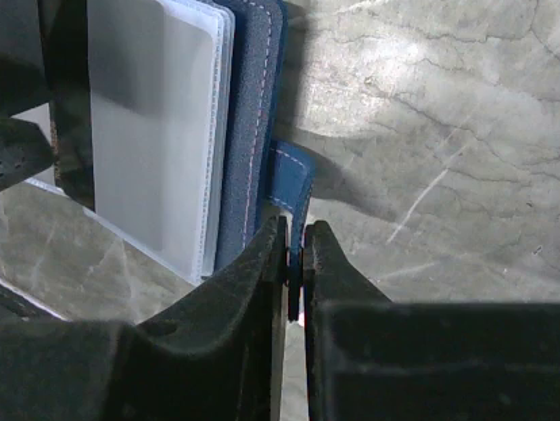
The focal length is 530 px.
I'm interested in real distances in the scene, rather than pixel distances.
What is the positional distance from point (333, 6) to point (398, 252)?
2.96 inches

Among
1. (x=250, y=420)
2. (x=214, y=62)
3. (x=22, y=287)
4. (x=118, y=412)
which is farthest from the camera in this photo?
(x=22, y=287)

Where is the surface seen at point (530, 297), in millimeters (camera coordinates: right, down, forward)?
(71, 25, 148)

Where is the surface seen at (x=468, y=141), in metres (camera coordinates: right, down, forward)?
(0.049, -0.018, 0.134)

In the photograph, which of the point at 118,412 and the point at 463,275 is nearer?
the point at 118,412

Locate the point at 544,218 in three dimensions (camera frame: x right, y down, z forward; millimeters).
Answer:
(69, 2, 135)

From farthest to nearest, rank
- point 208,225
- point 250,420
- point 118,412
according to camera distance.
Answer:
point 208,225, point 250,420, point 118,412

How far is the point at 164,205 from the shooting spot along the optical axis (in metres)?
0.177

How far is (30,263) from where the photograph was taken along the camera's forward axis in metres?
0.268

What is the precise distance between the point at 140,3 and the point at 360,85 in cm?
6.4

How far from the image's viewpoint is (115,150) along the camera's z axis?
178mm

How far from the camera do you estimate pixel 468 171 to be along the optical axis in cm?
13.8

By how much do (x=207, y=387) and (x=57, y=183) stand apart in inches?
7.09

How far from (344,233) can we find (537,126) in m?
0.067

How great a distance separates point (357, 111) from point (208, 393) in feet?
0.362

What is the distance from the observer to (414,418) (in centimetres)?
3.1

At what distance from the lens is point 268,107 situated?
14.3 cm

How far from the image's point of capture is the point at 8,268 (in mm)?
281

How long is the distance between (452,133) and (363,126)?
0.082 feet

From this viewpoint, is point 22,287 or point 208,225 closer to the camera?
point 208,225

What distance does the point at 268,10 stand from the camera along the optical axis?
0.131m

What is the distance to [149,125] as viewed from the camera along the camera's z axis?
163 mm
